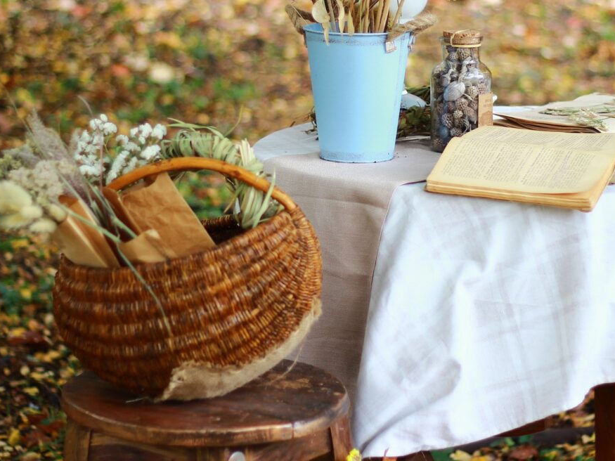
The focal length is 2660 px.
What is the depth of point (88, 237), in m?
3.833
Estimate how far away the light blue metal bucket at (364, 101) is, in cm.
417.2
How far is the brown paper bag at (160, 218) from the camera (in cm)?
394.7
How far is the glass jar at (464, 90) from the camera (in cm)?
426.2
